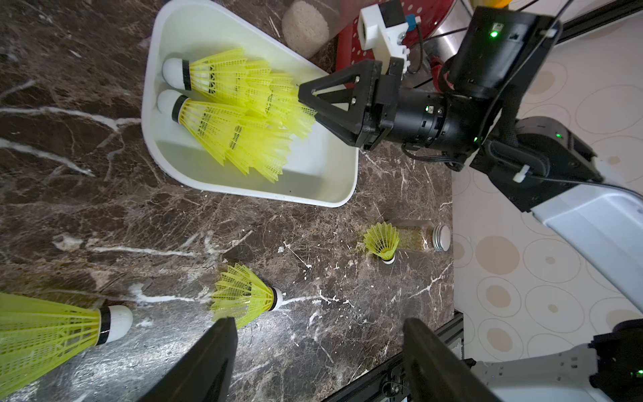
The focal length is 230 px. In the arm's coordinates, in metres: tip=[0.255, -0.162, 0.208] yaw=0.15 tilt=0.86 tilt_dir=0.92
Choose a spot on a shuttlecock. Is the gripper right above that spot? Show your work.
Shuttlecock: at (57, 330)
Where the gripper would land: (201, 263)
Gap right in the picture ≈ -0.099 m
Gap up in the picture ≈ -0.026 m
Picture right, in the arm's axes = (cos(yaw), sin(yaw)) = (cos(0.15), sin(0.15)) = (0.989, 0.149)
Picture up, in the arm's axes = (-sin(yaw), cos(yaw)) = (-0.149, 0.989)
Move = gap right × picture right + gap up × picture up = -0.099 × (0.989, 0.149) + (-0.026) × (-0.149, 0.989) = (-0.094, -0.040) m
Target = tip + move = (0.255, -0.162) + (-0.094, -0.040) = (0.161, -0.202) m
Length of the move = √((-0.094)² + (-0.040)²) = 0.102 m
Lined up (within 0.02 m)? 0.102 ≥ 0.02, so no
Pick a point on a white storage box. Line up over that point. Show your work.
White storage box: at (197, 29)
Where the gripper would land: (201, 263)
Gap right in the picture ≈ -0.023 m
Gap up in the picture ≈ 0.215 m
Picture right, in the arm's axes = (cos(yaw), sin(yaw)) = (cos(0.15), sin(0.15)) = (0.989, 0.149)
Picture up, in the arm's axes = (-sin(yaw), cos(yaw)) = (-0.149, 0.989)
Move = gap right × picture right + gap up × picture up = -0.023 × (0.989, 0.149) + 0.215 × (-0.149, 0.989) = (-0.055, 0.209) m
Target = tip + move = (0.255, -0.162) + (-0.055, 0.209) = (0.200, 0.047) m
Length of the move = √((-0.055)² + 0.209²) = 0.216 m
Lined up before the move (within 0.02 m)? 0.216 ≥ 0.02, so no
